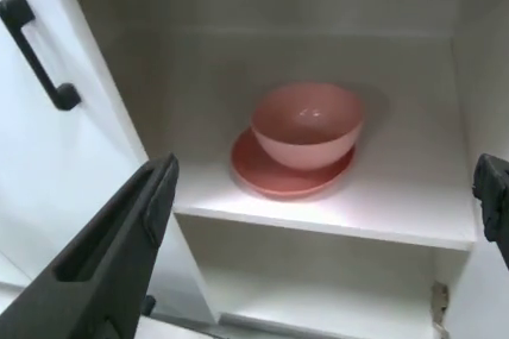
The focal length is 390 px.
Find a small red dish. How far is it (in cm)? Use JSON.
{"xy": [277, 181], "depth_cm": 48.1}
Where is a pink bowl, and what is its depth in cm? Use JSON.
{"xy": [307, 120], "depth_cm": 53.8}
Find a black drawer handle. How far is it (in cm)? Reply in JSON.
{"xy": [13, 8], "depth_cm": 28.1}
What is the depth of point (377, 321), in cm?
64.9
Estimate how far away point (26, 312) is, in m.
0.066
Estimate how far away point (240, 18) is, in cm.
75.4
